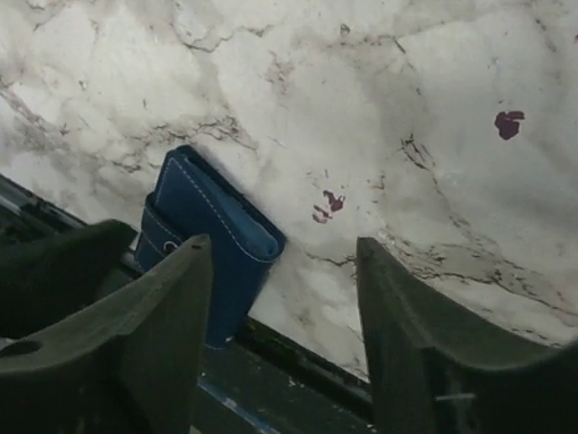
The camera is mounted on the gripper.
- What is the fingertip distance to the navy-blue bifold card holder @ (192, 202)?
a) 5.7cm
b) 10.5cm
- b) 10.5cm
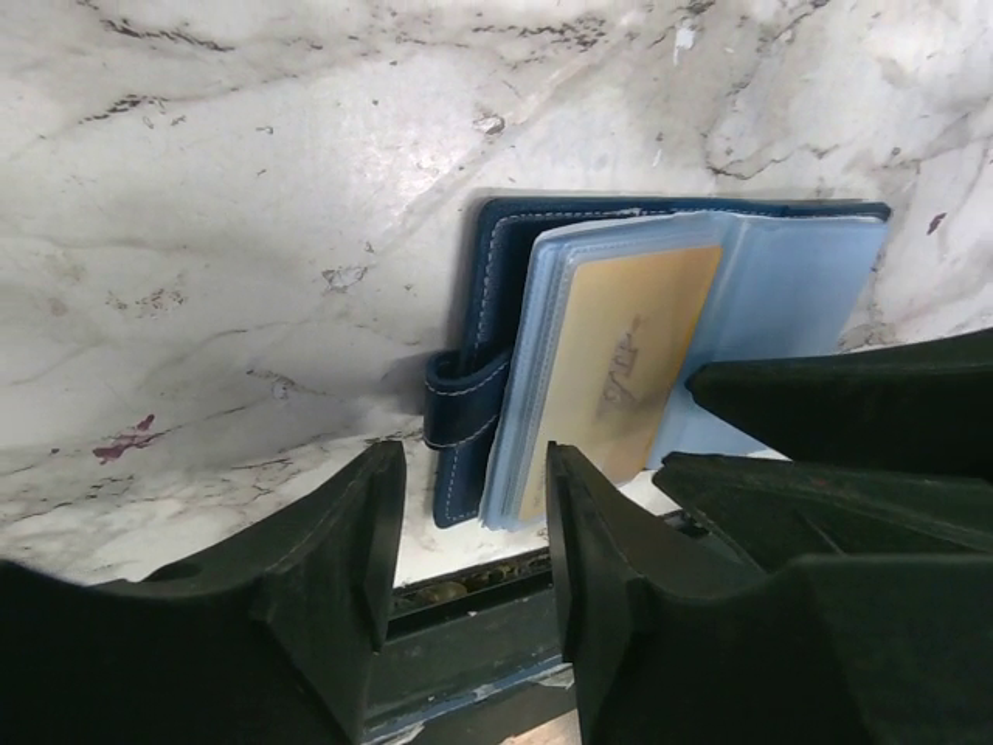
- What is the fingertip distance to the navy-blue bifold card holder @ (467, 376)?
a) 2.1cm
b) 4.5cm
- a) 2.1cm
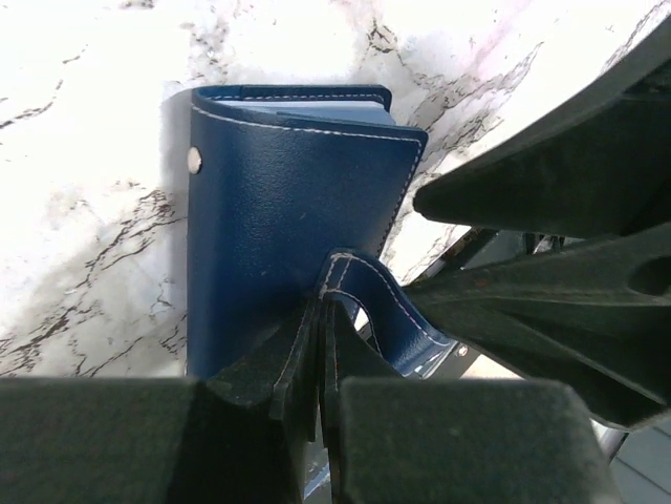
- What is the fingertip distance to the navy-blue bifold card holder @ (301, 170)?
a) 5.7cm
b) 3.5cm
- a) 5.7cm
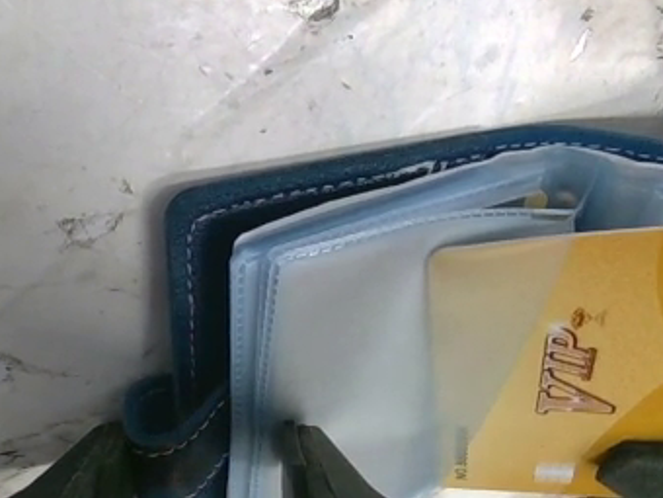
- What is the fingertip distance to the navy-blue bifold card holder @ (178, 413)?
a) 1.1cm
b) 2.4cm
- a) 1.1cm
